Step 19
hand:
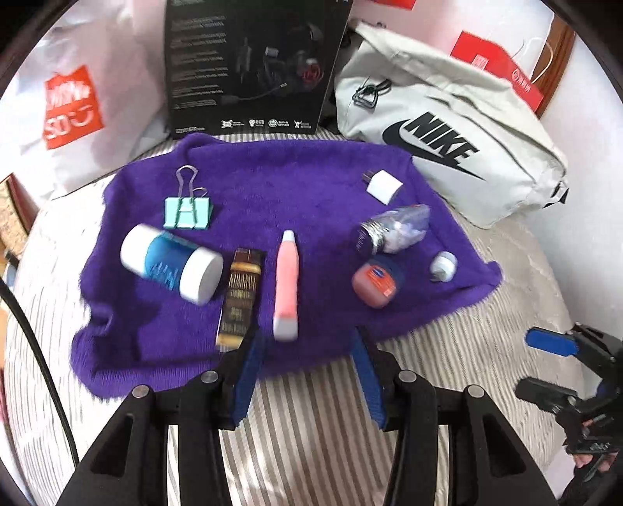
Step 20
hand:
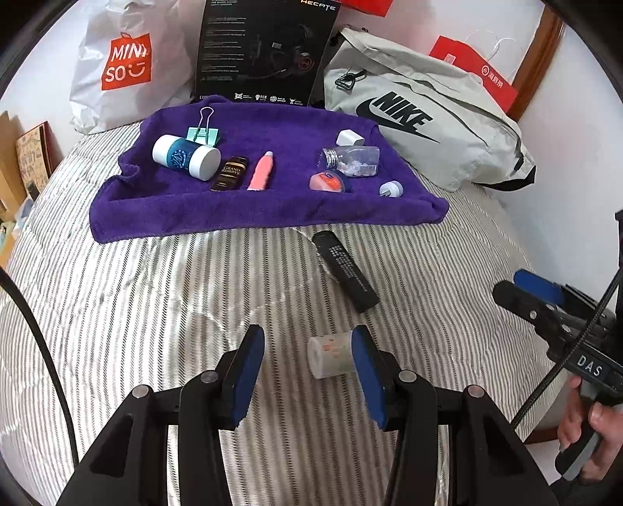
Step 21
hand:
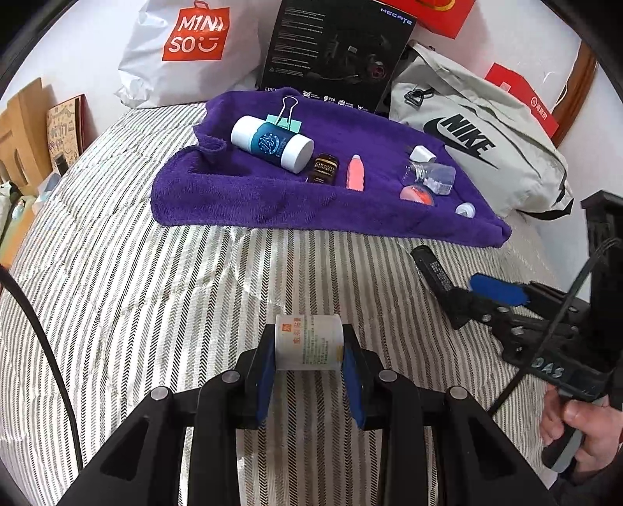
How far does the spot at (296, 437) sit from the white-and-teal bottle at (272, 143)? 21.8 centimeters
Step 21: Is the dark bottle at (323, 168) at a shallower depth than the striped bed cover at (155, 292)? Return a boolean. false
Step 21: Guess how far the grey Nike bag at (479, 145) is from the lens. 27.2 centimeters
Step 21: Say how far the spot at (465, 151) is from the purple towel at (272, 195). 34.7 centimeters
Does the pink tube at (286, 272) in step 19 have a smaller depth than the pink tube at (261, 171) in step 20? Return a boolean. true
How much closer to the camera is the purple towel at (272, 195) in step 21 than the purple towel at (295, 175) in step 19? 9.3 centimeters
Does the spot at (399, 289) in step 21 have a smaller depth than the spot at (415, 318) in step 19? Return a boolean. false
